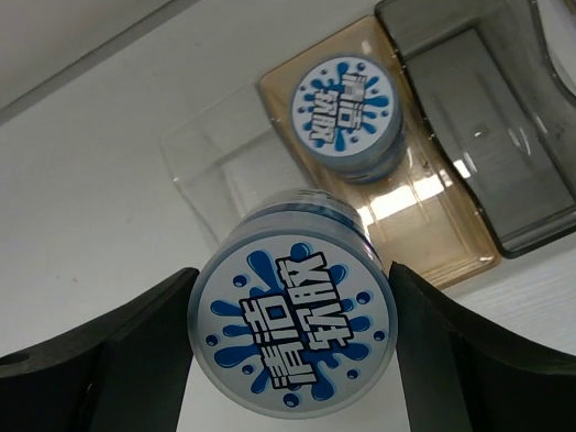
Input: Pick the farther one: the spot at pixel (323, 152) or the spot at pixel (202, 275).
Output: The spot at pixel (323, 152).
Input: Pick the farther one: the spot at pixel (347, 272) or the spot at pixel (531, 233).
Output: The spot at pixel (531, 233).
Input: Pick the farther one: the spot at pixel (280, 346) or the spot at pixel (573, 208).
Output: The spot at pixel (573, 208).
